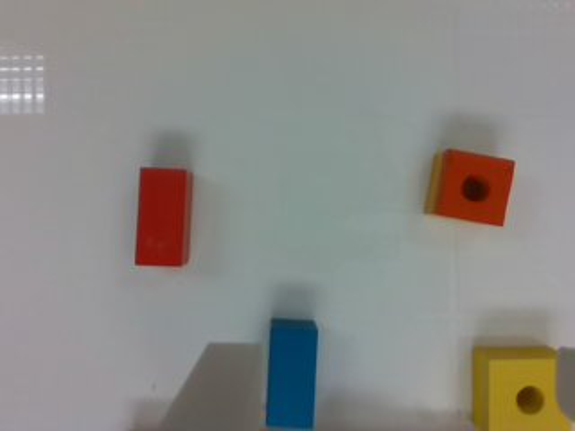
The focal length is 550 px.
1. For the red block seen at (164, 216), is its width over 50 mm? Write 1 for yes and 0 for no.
0
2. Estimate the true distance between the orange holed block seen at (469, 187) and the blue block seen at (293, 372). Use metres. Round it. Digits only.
0.16
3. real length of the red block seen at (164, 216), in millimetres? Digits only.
59
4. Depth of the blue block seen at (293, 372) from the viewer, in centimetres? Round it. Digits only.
33
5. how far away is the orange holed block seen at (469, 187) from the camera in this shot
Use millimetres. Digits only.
345
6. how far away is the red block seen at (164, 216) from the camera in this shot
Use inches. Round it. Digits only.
13
